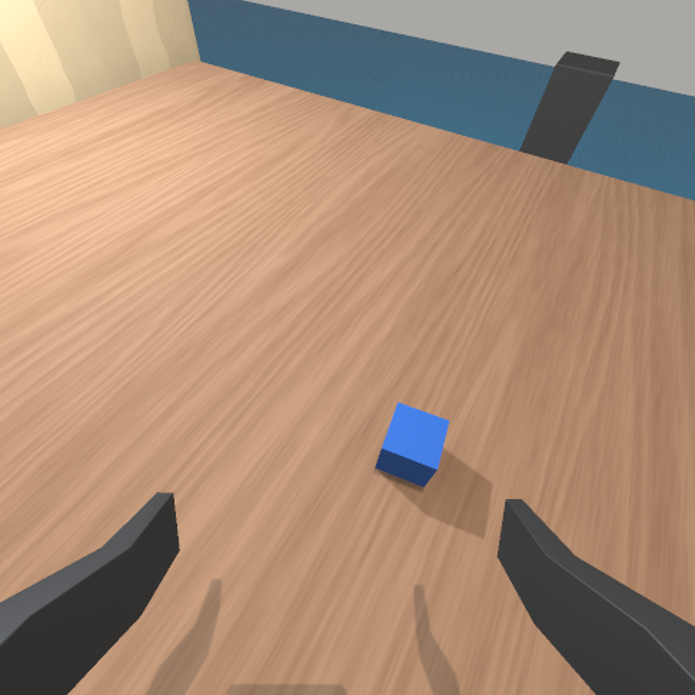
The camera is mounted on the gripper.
Of point <509, 406> and point <329, 689>, the one farther from the camera is point <509, 406>.
Along the camera's viewing axis, the cube at pixel <412, 445> is 7.5 in out.
The camera sees point <445, 137> at a depth of 19.7 in.
